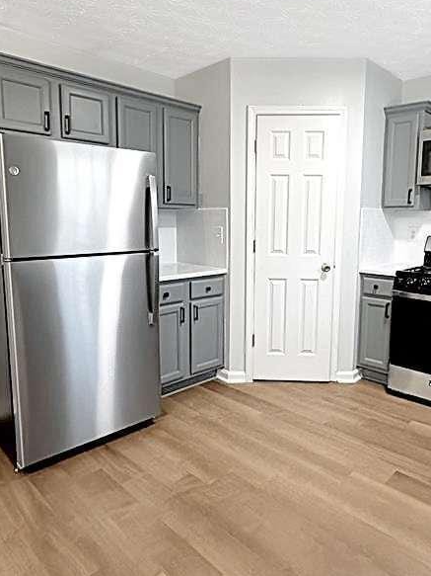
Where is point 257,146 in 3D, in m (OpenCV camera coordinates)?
(0.33, -1.10, 3.16)

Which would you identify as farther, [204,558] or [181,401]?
[181,401]

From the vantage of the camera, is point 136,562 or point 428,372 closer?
point 136,562

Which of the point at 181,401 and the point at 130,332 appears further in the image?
the point at 181,401

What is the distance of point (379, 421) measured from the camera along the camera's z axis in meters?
2.77

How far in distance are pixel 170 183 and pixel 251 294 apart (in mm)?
1116

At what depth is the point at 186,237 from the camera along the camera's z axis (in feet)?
12.1

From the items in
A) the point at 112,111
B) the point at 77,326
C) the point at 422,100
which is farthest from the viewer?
the point at 422,100

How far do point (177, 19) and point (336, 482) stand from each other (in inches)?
110

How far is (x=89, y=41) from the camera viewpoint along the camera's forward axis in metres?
2.83

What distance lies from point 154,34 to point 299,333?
2.42 meters

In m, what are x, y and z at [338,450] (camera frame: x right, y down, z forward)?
(0.73, 0.95, 2.43)

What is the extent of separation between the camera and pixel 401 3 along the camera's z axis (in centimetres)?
221

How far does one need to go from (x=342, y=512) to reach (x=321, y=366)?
5.02 feet

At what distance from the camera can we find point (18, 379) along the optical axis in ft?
7.08

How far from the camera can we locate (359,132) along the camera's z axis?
3.10 metres

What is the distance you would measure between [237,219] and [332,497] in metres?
2.04

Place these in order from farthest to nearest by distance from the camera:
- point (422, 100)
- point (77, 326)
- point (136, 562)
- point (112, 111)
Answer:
point (422, 100) > point (112, 111) > point (77, 326) > point (136, 562)

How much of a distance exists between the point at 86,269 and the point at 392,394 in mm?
2450

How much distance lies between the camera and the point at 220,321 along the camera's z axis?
11.2 feet

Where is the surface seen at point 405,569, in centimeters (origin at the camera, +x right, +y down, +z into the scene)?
(74, 108, 161)

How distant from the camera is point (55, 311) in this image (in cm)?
221

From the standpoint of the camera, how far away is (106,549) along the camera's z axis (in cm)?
174
